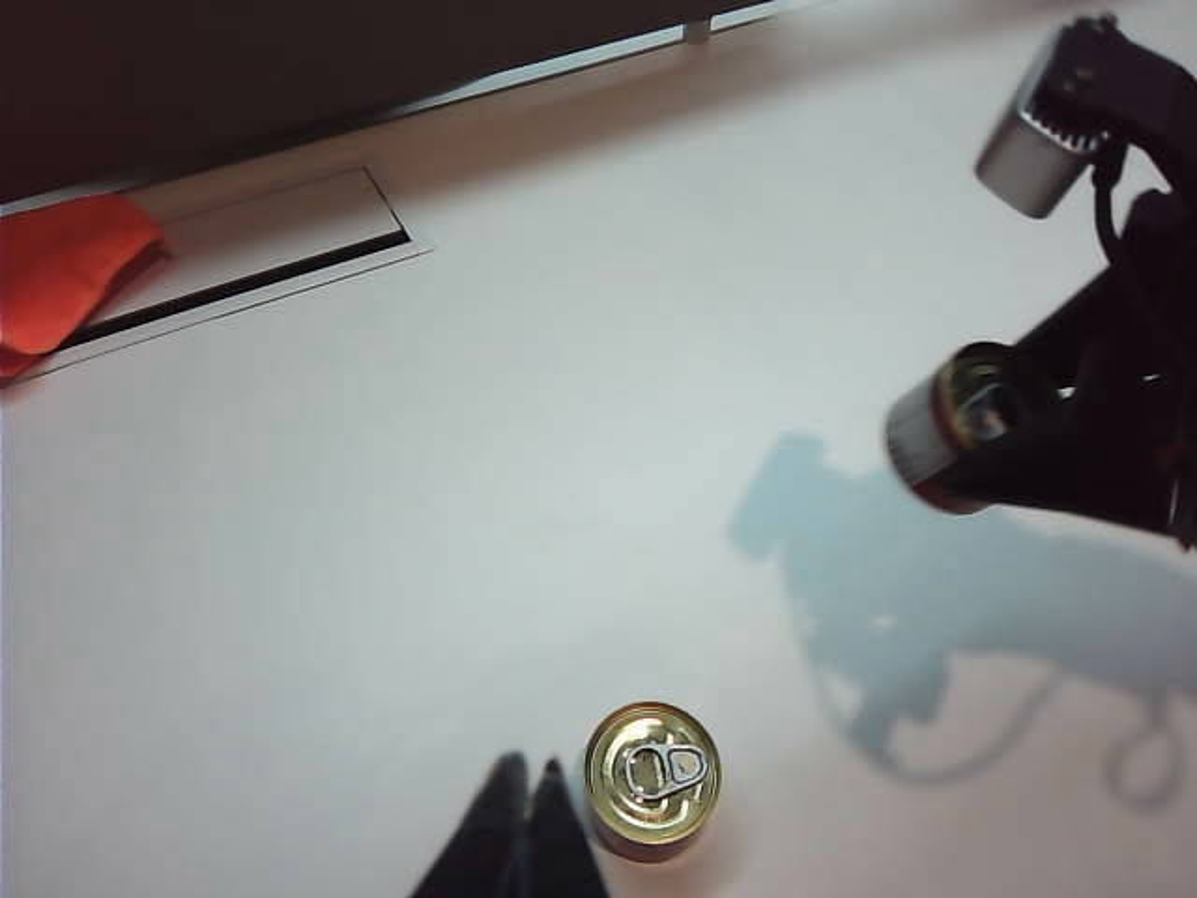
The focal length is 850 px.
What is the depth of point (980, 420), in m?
0.29
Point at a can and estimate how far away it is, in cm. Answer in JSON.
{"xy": [653, 779], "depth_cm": 30.5}
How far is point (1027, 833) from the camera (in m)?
0.36
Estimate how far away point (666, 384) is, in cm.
50.9
